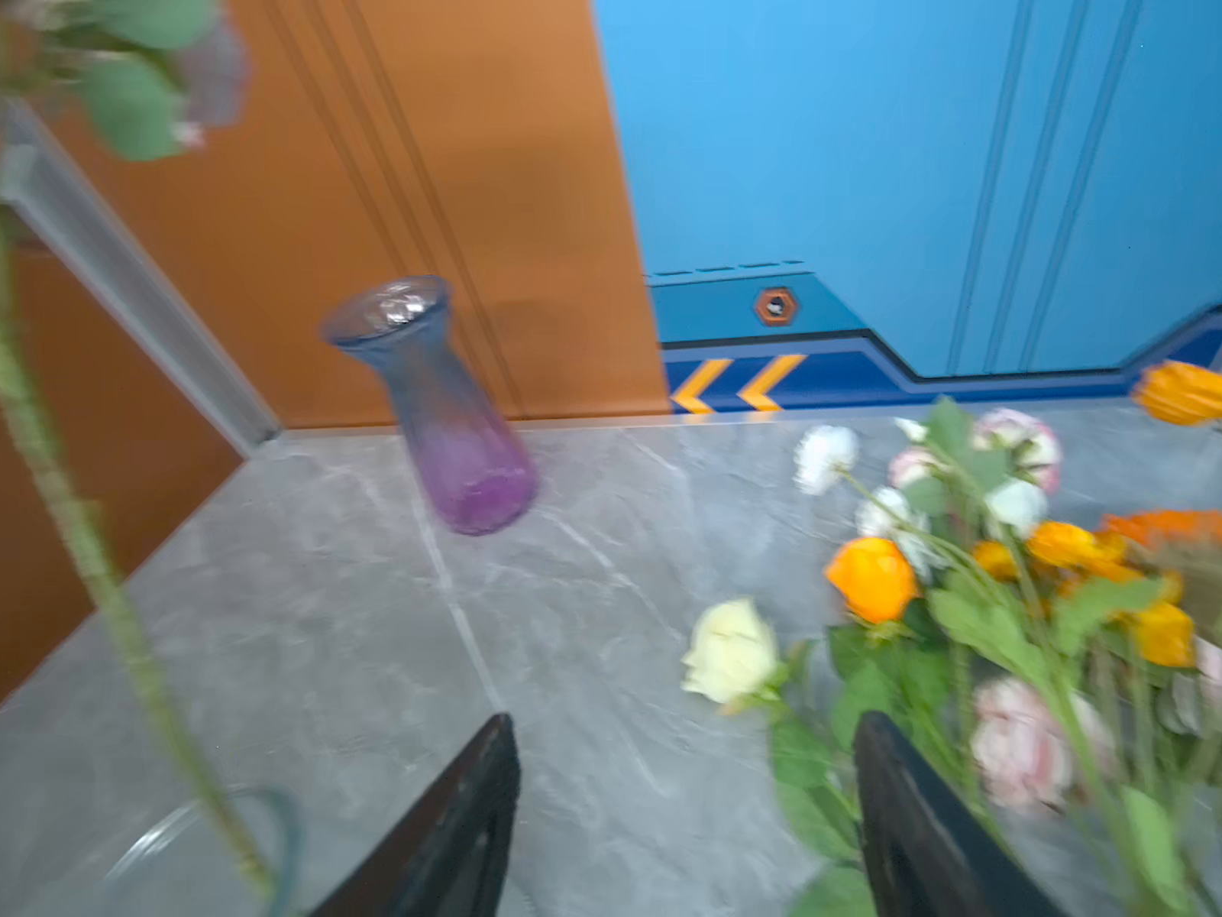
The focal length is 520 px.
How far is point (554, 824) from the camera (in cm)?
33.2
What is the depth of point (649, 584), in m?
0.451
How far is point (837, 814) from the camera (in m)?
0.304
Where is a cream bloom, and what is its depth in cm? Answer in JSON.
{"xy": [732, 657], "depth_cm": 35.3}
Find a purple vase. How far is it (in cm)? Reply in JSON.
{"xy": [477, 472], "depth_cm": 49.4}
